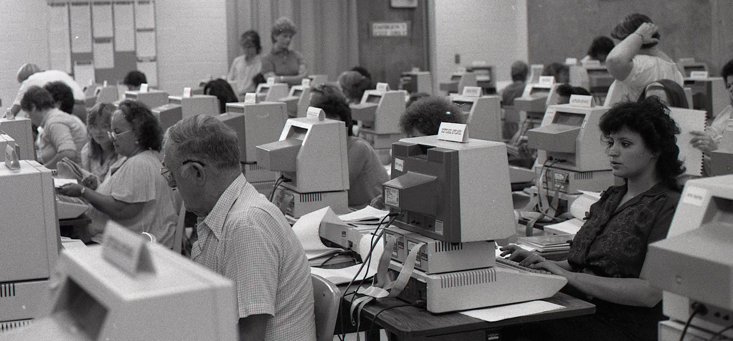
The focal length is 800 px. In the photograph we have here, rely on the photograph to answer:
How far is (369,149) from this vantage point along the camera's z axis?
3.85 metres

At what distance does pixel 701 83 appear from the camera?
655cm

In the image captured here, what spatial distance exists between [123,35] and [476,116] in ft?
18.5

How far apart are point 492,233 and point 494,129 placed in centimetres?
352

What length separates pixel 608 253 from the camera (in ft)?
7.74

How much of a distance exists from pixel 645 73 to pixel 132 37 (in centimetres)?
704

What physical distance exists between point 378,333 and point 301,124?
1.08 meters

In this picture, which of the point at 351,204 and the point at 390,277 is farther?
the point at 351,204

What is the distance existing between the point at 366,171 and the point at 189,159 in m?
1.94

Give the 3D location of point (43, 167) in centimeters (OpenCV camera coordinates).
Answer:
(-72, -1, 177)

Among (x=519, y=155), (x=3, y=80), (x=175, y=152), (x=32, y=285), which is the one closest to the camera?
(x=32, y=285)

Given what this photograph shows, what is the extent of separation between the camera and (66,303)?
922mm

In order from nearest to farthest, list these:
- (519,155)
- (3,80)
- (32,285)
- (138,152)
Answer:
(32,285) < (138,152) < (519,155) < (3,80)

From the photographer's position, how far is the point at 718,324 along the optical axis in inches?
56.1

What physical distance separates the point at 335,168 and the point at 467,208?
1.30 m

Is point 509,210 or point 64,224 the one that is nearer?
point 509,210

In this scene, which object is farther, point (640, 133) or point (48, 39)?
point (48, 39)

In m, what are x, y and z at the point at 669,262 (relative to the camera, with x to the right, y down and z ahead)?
(0.51, 0.16, 1.35)

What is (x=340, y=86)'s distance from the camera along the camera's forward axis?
7.28m

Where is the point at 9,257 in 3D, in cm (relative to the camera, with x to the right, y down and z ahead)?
(-74, 18, 165)

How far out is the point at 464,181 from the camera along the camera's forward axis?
206 cm

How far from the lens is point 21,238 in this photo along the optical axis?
65.0 inches

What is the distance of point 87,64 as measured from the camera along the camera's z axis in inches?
375
